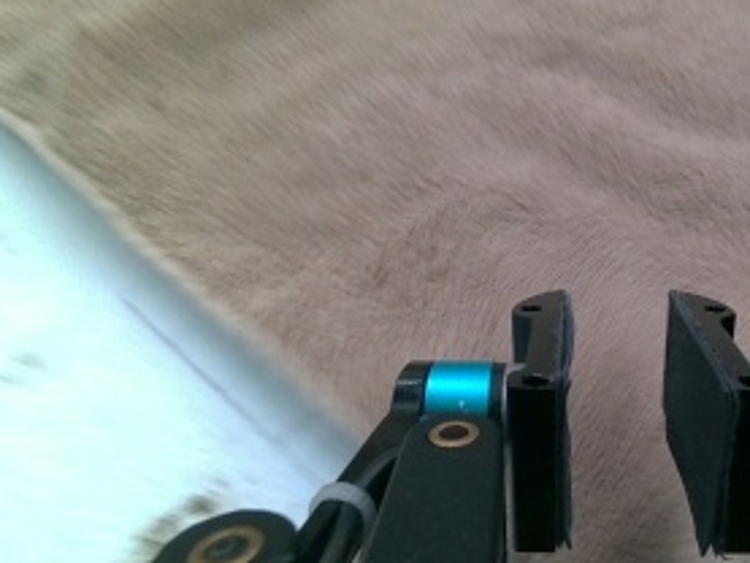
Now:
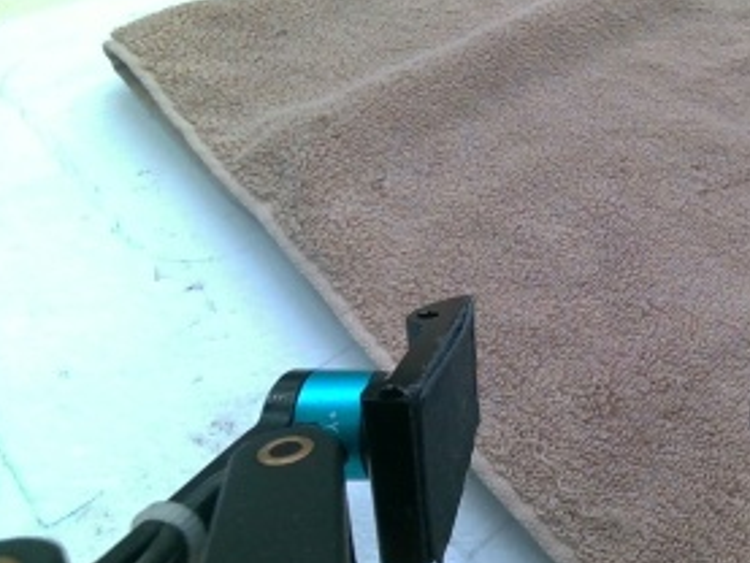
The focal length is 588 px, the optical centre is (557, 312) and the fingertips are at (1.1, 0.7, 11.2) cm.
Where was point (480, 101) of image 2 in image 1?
[268, 10]
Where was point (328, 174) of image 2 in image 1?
[101, 93]
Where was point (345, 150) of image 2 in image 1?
[120, 70]
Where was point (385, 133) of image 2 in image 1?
[163, 49]
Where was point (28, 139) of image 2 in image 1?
out of view
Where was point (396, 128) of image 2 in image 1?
[174, 42]
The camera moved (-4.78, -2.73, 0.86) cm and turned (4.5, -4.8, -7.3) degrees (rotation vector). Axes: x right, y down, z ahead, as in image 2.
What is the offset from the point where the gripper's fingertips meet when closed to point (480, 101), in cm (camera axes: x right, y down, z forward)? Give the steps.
In image 1: (268, 10)
Lens distortion: small
Without the rotation = (268, 10) rotated by (-4.5, 4.8, 7.3) degrees = (371, 46)
Shift in x = 371 - 480 = -109 px
Pixels from centre = 371 - 557 = -186 px
Depth = (focal length * move right - pixels from centre * move ahead) / shift = (588 * (-4.78) - (-186) * 0.86) / (-109) = (-2810.64 - (-159.96)) / (-109) = -2650.68 / (-109) = 24.3 cm
Right of the camera = (x - centre x) * depth / focal length = (480 - 557) * 24.3 / 588 = -3.2 cm
Down from the camera = (y - centre y) * depth / focal length = (101 - 312) * 24.3 / 588 = -8.7 cm
From the fingertips = (right, down, depth) - fingertips = (-3.2, -8.7, 24.3) - (1.1, 0.7, 11.2) = (-4.3, -9.4, 13.1) cm
Between the fingers? no
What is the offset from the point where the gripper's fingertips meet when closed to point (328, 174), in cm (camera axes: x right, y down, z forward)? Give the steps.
In image 1: (101, 93)
Lens distortion: small
Without the rotation = (101, 93) rotated by (-4.5, 4.8, 7.3) degrees = (212, 107)
Shift in x = 212 - 328 = -116 px
Pixels from centre = 212 - 557 = -345 px
Depth = (focal length * move right - pixels from centre * move ahead) / shift = (588 * (-4.78) - (-345) * 0.86) / (-116) = (-2810.64 - (-296.7)) / (-116) = -2513.94 / (-116) = 21.7 cm
Right of the camera = (x - centre x) * depth / focal length = (328 - 557) * 21.7 / 588 = -8.5 cm
Down from the camera = (y - centre y) * depth / focal length = (174 - 312) * 21.7 / 588 = -5.1 cm
From the fingertips = (right, down, depth) - fingertips = (-8.5, -5.1, 21.7) - (1.1, 0.7, 11.2) = (-9.6, -5.8, 10.5) cm
Between the fingers? no
